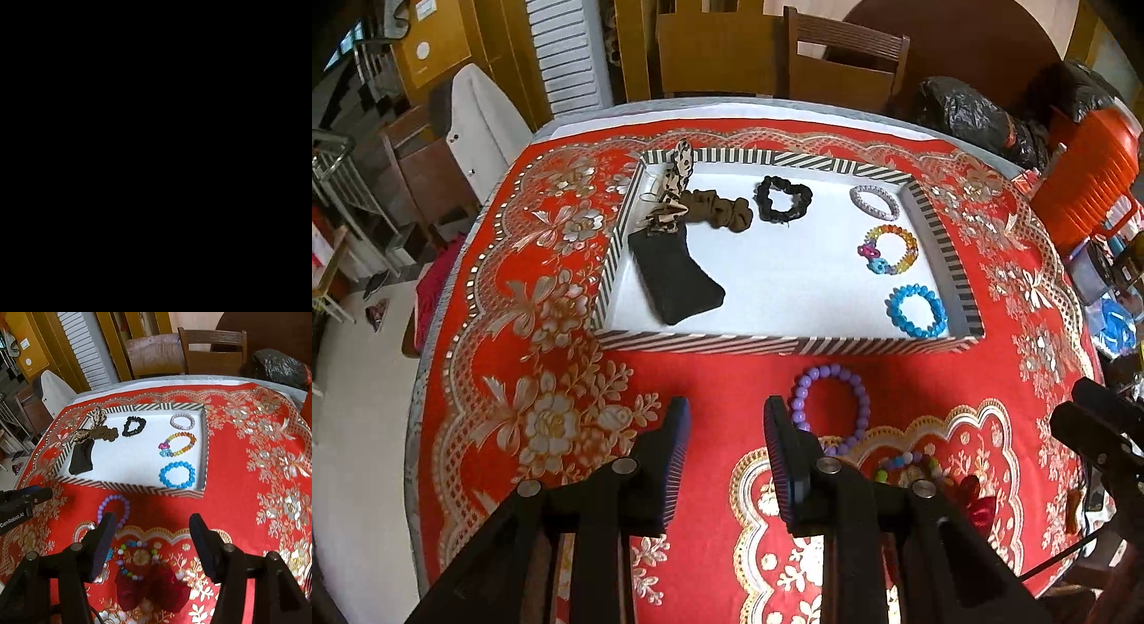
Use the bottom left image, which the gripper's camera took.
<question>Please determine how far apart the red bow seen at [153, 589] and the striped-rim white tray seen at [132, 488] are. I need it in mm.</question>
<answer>Estimated: 168 millimetres.</answer>
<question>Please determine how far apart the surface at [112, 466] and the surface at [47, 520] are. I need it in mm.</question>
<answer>Estimated: 199 millimetres.</answer>
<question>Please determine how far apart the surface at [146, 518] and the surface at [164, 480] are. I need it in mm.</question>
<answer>Estimated: 77 millimetres.</answer>
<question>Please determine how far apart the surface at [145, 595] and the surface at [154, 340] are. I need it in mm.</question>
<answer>Estimated: 1103 millimetres.</answer>
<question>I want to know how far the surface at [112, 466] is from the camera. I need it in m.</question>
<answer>Approximately 0.334 metres.</answer>
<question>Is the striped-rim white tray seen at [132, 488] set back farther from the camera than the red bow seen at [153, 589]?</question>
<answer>Yes</answer>
